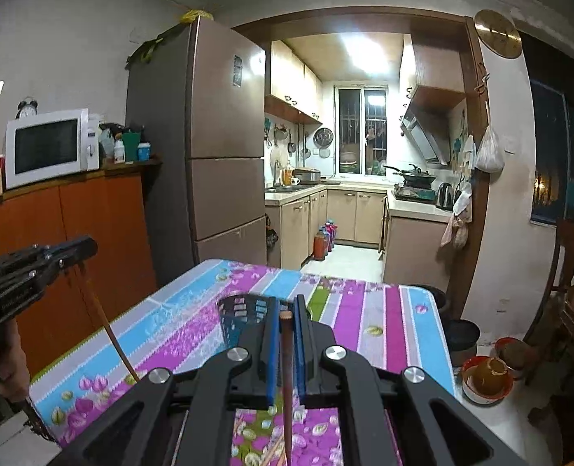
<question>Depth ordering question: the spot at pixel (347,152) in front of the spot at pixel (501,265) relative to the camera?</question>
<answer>No</answer>
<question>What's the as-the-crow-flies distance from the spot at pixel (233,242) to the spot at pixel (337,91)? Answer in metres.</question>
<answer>3.11 m</answer>
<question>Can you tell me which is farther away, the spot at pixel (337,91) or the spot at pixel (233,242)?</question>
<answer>The spot at pixel (337,91)</answer>
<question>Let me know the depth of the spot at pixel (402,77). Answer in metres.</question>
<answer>2.09 m</answer>
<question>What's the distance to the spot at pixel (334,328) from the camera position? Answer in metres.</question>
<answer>0.52 m</answer>
